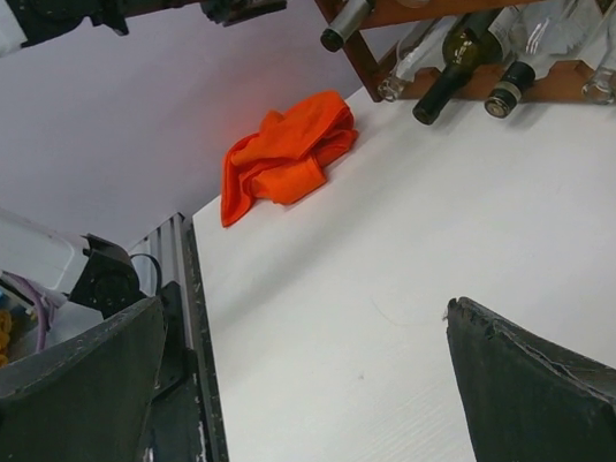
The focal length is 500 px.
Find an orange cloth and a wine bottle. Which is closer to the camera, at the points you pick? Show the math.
Orange cloth: pixel (276, 161), depth: about 70.9 cm
Wine bottle: pixel (554, 27), depth: about 49.4 cm
Comparison: 49.4 < 70.9
Closer to the camera: wine bottle
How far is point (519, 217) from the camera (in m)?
0.442
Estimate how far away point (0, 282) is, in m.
0.837
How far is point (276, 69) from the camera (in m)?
0.810
